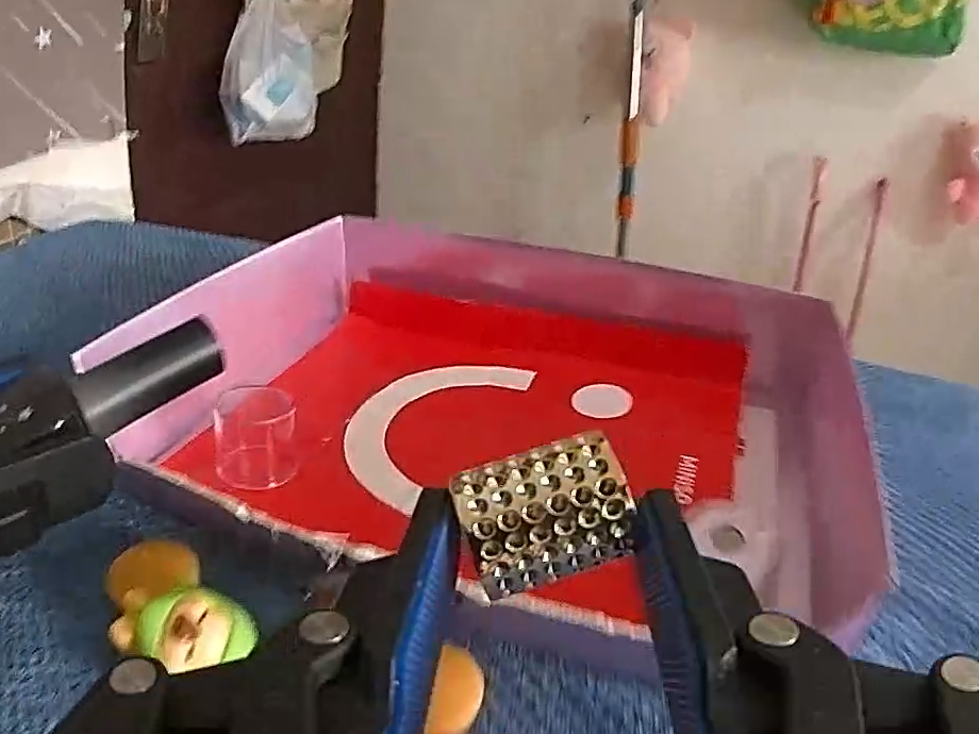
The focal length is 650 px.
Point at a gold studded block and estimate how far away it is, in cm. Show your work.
Position in the image: (543, 495)
Opposite edges: (466, 542), (627, 486)
Apparent span = sqrt((627 - 466)^2 + (542 - 486)^2) = 170 px
Actual span ≈ 3.0 cm
Distance = focal length * actual span / apparent span = 650 * 3.0 / 170 = 11.5 cm
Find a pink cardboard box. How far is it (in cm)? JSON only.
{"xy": [845, 443], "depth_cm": 25.0}
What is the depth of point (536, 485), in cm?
11.3
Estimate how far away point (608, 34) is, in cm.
128.5
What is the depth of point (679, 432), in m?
0.326
